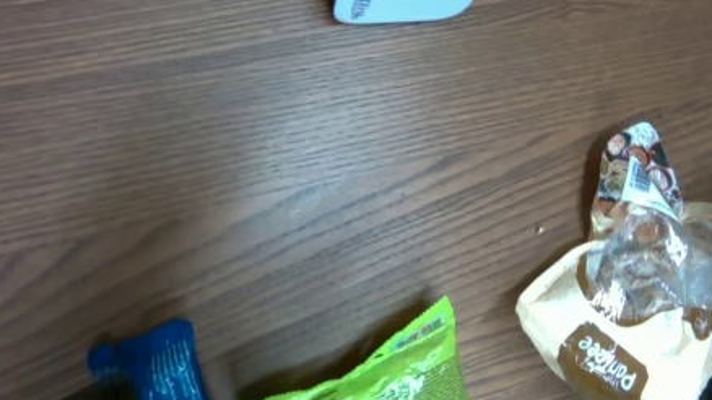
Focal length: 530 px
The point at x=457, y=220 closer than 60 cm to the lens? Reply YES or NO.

YES

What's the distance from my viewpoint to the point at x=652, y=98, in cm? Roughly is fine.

39

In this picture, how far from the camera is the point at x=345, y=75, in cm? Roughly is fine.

35

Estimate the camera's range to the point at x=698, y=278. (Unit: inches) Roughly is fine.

14

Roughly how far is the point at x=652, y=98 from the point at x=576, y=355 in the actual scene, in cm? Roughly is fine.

21

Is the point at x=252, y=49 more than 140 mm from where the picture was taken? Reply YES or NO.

YES

